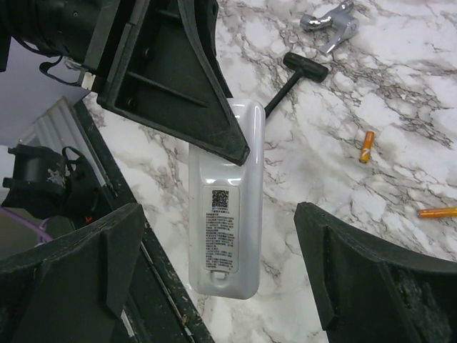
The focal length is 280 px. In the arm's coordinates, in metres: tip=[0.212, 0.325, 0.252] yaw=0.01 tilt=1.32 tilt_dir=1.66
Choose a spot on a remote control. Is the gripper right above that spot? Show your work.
Remote control: pixel (225, 214)
Where the gripper would land: (234, 222)
Error right in the image ≈ -0.006 m
Error up in the image ≈ 0.005 m
Image right, in the arm's axes = (cos(yaw), sin(yaw)) = (cos(0.01), sin(0.01)) = (1.000, 0.010)
Image up, in the arm's axes = (-sin(yaw), cos(yaw)) = (-0.010, 1.000)
Move = error right × image right + error up × image up = -0.006 × (1.000, 0.010) + 0.005 × (-0.010, 1.000) = (-0.006, 0.005) m
Target = tip + move = (0.212, 0.325) + (-0.006, 0.005) = (0.206, 0.330) m
Length of the move = √((-0.006)² + 0.005²) = 0.008 m
Lined up (within 0.02 m)? 0.008 < 0.02, so yes
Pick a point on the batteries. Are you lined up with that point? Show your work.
Batteries: pixel (366, 146)
Where the gripper would land: (234, 222)
Error right in the image ≈ 0.120 m
Error up in the image ≈ 0.136 m
Image right, in the arm's axes = (cos(yaw), sin(yaw)) = (cos(0.01), sin(0.01)) = (1.000, 0.010)
Image up, in the arm's axes = (-sin(yaw), cos(yaw)) = (-0.010, 1.000)
Move = error right × image right + error up × image up = 0.120 × (1.000, 0.010) + 0.136 × (-0.010, 1.000) = (0.119, 0.137) m
Target = tip + move = (0.212, 0.325) + (0.119, 0.137) = (0.331, 0.462) m
Length of the move = √(0.119² + 0.137²) = 0.181 m
Lined up (within 0.02 m)? 0.181 ≥ 0.02, so no
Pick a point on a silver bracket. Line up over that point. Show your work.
Silver bracket: pixel (330, 18)
Where the gripper would land: (234, 222)
Error right in the image ≈ 0.112 m
Error up in the image ≈ 0.361 m
Image right, in the arm's axes = (cos(yaw), sin(yaw)) = (cos(0.01), sin(0.01)) = (1.000, 0.010)
Image up, in the arm's axes = (-sin(yaw), cos(yaw)) = (-0.010, 1.000)
Move = error right × image right + error up × image up = 0.112 × (1.000, 0.010) + 0.361 × (-0.010, 1.000) = (0.108, 0.362) m
Target = tip + move = (0.212, 0.325) + (0.108, 0.362) = (0.320, 0.687) m
Length of the move = √(0.108² + 0.362²) = 0.378 m
Already lined up (within 0.02 m)? 0.378 ≥ 0.02, so no
